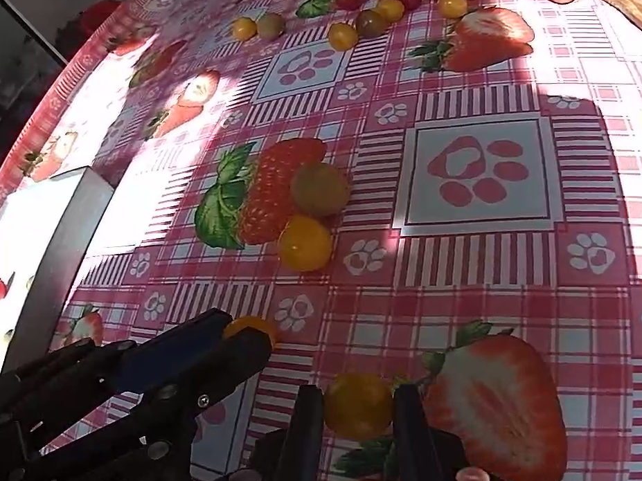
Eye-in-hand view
### Do you know how wide the yellow-orange tomato near (305, 239) is, in centimeters? Tell me briefly.
Around 2.3 centimetres, I'd say.

### please estimate depth for the brownish fruit near (321, 189)
Answer in centimeters. Tell me briefly.
About 18.9 centimetres from the camera.

